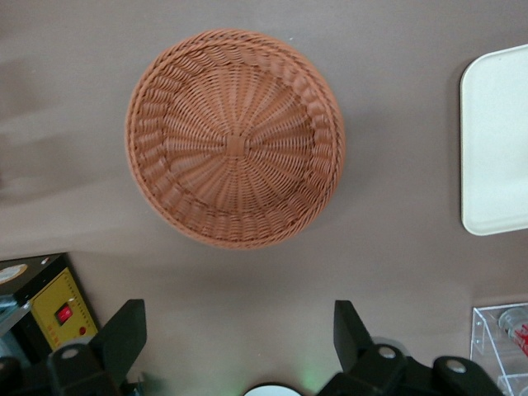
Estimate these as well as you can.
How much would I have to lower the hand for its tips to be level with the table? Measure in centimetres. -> Around 33.9 cm
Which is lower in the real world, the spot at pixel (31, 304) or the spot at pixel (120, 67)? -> The spot at pixel (120, 67)
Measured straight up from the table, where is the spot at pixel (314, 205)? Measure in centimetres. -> Around 5.5 cm
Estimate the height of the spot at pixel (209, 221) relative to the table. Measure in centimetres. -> Around 3.1 cm
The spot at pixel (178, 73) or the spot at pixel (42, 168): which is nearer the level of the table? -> The spot at pixel (42, 168)
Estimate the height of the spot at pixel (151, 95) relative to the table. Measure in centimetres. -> Around 4.2 cm
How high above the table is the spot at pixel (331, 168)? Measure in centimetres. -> Around 5.6 cm
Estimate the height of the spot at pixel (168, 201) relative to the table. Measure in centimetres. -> Around 3.9 cm
